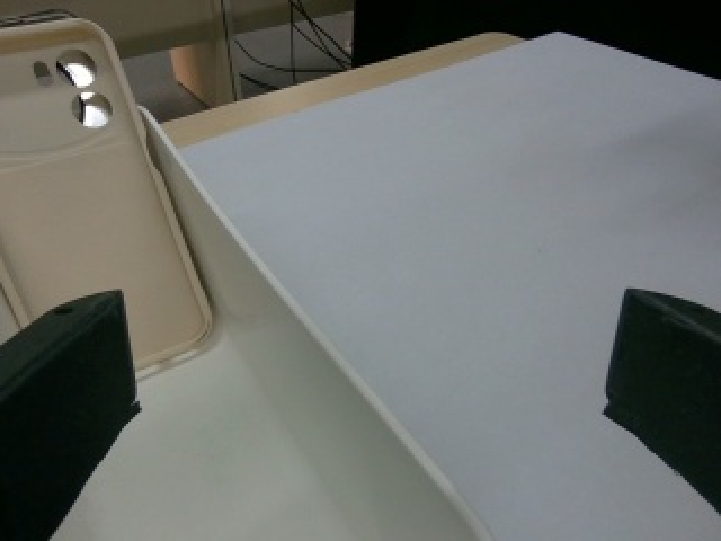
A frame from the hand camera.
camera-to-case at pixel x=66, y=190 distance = 9 inches
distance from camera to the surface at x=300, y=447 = 8 inches
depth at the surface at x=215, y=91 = 71 inches
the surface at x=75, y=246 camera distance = 9 inches
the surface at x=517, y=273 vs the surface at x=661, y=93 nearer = the surface at x=517, y=273
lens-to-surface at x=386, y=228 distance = 13 inches
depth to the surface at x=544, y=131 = 17 inches
